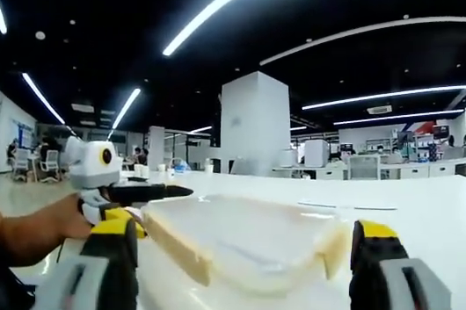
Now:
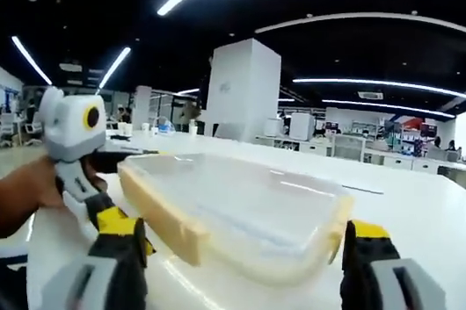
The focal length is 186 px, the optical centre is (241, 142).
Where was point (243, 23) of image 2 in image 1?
[246, 55]
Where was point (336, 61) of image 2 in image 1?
[341, 81]
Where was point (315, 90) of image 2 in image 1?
[325, 114]
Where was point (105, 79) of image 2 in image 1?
[118, 120]
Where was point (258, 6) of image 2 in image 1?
[258, 38]
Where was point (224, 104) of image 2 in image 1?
[237, 140]
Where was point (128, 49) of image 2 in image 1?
[138, 90]
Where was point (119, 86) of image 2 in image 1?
[132, 127]
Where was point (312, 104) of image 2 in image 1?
[324, 128]
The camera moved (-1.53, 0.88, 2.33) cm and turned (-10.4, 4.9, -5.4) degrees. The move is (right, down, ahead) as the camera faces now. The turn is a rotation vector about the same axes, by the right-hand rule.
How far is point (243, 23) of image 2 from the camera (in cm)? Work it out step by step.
Match in image 1: (246, 55)
Lens distortion: too large to triangulate
Depth: about 276.0 cm
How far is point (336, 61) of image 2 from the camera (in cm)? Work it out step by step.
Match in image 1: (341, 81)
Lens distortion: too large to triangulate
Depth: about 346.4 cm
